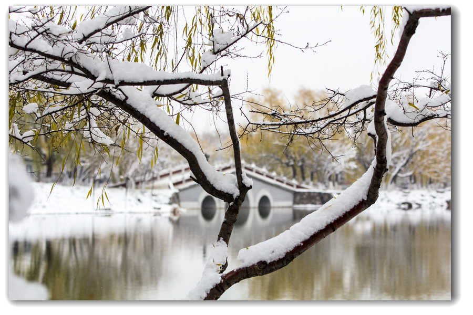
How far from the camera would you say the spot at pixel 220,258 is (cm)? about 425.0 centimetres
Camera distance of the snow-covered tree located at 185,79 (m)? about 4.124 metres
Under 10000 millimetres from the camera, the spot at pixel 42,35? yes
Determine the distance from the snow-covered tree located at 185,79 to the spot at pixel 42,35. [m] about 1.127 metres
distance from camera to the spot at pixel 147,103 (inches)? about 164.6 inches
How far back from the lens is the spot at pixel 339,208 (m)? about 4.198 metres
